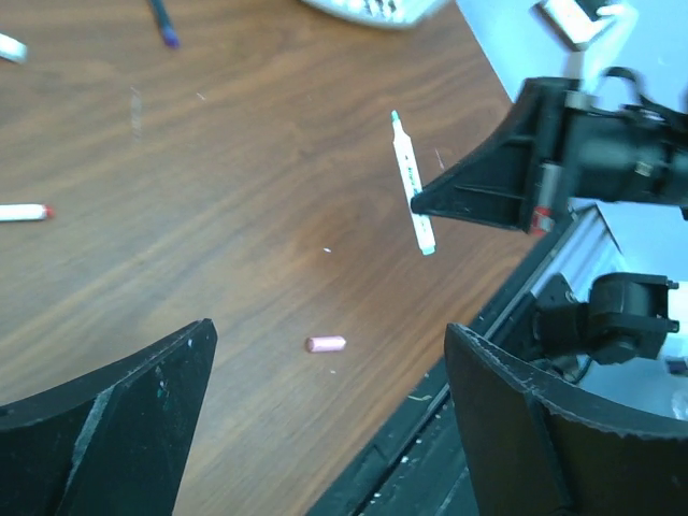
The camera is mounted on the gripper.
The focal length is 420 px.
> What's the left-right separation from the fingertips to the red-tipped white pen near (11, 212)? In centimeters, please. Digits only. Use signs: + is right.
-20.6
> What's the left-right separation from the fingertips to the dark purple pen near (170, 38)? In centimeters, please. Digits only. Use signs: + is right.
-14.3
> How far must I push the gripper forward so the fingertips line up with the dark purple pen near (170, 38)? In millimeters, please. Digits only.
296
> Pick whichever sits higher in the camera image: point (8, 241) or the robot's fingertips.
point (8, 241)
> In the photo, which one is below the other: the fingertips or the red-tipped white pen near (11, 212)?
the fingertips
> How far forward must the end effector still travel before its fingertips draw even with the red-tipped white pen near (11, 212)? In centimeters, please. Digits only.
11.9
